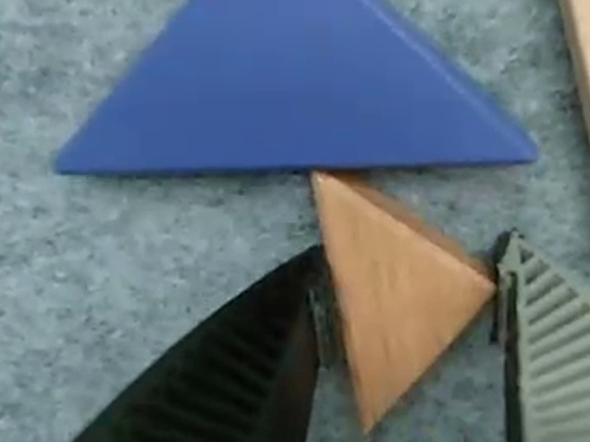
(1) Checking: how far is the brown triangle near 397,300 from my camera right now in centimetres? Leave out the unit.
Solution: 11.1
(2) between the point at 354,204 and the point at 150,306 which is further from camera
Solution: point at 150,306
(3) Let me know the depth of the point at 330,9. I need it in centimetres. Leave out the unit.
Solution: 9.2
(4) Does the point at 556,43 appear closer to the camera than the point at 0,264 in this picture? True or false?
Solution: True
